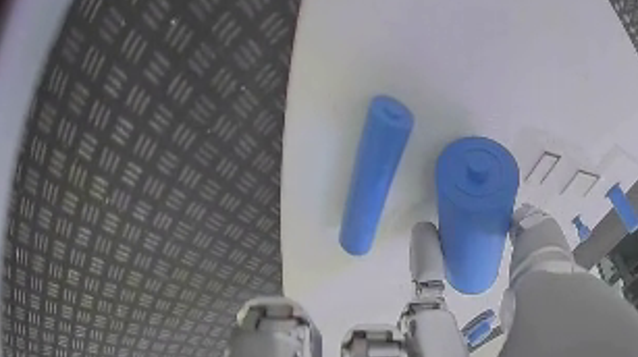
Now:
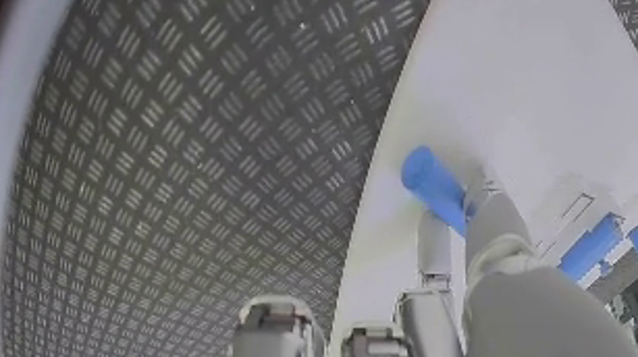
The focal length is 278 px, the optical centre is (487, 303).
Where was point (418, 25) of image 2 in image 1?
out of view
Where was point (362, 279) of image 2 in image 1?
[309, 275]
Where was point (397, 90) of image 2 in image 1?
[303, 62]
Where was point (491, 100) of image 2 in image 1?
[419, 54]
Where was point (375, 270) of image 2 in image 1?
[321, 265]
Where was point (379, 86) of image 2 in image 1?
[282, 62]
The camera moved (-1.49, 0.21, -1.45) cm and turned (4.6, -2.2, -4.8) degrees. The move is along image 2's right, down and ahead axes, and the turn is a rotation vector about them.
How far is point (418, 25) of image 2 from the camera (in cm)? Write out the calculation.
Same point in image 1: out of view, so can't triangulate
Depth by eye ≈ 6.4 cm
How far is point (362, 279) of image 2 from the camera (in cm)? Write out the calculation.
Same point in image 1: (309, 275)
Lens distortion: too large to triangulate
Depth by eye ≈ 13.5 cm
